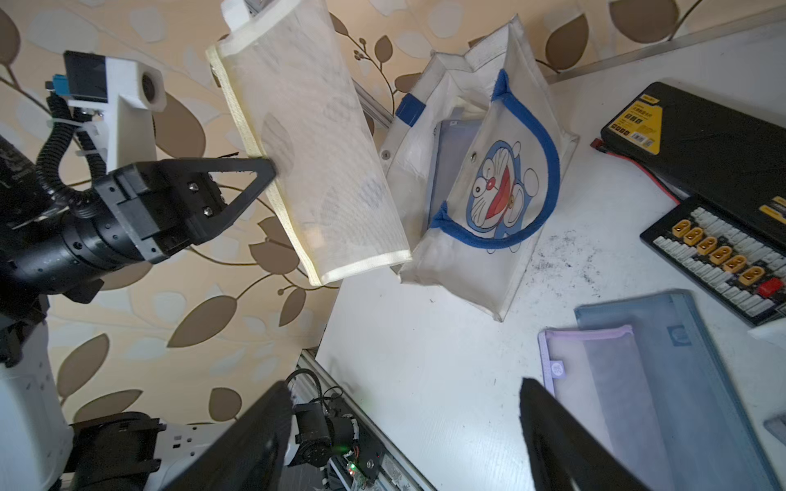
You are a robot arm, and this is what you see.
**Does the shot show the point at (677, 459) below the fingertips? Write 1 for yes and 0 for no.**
1.

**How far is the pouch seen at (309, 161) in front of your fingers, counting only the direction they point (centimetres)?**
20.4 centimetres.

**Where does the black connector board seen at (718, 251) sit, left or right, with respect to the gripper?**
Right.

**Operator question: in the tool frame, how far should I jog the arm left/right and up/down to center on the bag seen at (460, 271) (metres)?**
Right 0.083 metres, then down 0.119 metres.

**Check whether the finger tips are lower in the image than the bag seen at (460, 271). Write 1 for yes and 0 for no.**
1.

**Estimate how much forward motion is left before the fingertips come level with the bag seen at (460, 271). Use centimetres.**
26.4 centimetres.

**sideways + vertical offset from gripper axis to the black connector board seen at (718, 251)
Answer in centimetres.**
Right 33.7 centimetres, then down 5.2 centimetres.

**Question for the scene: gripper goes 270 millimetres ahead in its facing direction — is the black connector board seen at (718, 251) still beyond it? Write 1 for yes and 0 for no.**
0

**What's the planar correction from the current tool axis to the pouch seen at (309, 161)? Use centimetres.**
Left 8.8 centimetres, then up 3.4 centimetres.

